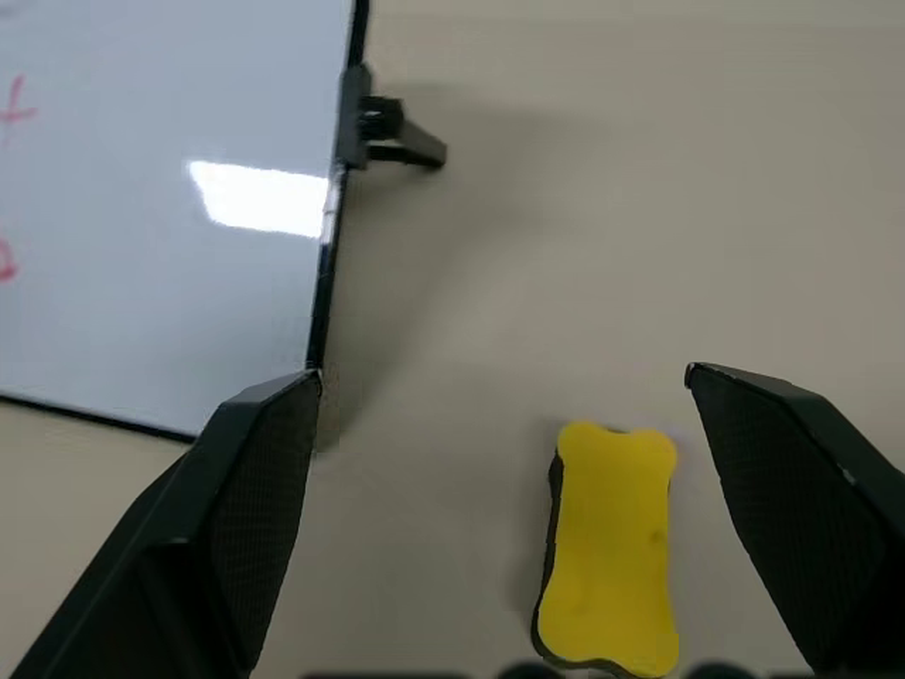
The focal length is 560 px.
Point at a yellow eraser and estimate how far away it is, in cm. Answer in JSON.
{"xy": [604, 611], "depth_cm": 15.0}
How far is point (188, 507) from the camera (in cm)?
6.1
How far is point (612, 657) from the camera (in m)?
0.14
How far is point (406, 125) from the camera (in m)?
0.18
